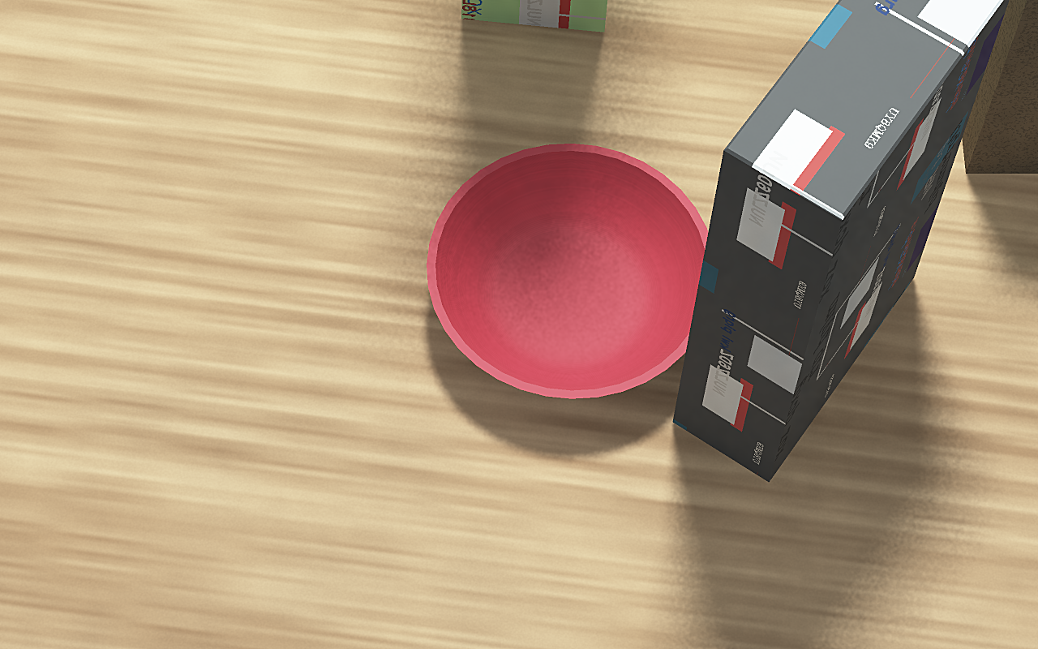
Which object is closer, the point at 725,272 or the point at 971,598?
the point at 725,272

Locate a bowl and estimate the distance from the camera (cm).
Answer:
(568, 270), 89.2 cm

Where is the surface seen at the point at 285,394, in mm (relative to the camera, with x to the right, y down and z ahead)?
(-79, 24, 872)

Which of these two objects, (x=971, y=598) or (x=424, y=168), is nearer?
(x=971, y=598)

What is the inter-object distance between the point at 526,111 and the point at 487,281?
2.89 inches

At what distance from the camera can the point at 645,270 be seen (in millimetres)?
892

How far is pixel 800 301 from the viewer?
75.2cm

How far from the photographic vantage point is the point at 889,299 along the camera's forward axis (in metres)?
0.87

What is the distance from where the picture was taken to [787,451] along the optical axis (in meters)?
0.86

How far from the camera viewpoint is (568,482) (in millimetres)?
860

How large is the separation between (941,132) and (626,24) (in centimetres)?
20.0

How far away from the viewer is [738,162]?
0.71 meters

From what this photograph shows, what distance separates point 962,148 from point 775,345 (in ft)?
0.58

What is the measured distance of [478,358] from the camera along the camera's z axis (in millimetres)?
853

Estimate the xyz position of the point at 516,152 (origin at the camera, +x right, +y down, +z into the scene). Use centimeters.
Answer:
(-0.1, -5.9, 89.0)

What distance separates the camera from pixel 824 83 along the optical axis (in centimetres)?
72.3

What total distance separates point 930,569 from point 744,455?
72 mm

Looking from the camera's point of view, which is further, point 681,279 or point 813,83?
point 681,279
